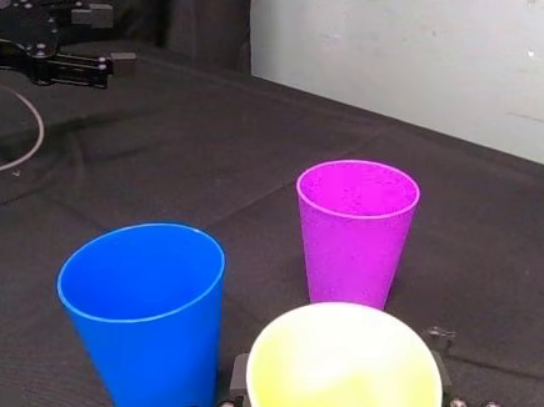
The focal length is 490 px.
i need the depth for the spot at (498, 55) Roughly 69.8 cm.
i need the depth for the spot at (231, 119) Roughly 56.0 cm.
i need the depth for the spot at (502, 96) Roughly 71.5 cm.
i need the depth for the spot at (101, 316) Roughly 21.9 cm.
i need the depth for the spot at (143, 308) Roughly 24.0 cm.
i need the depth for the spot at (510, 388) Roughly 23.9 cm.
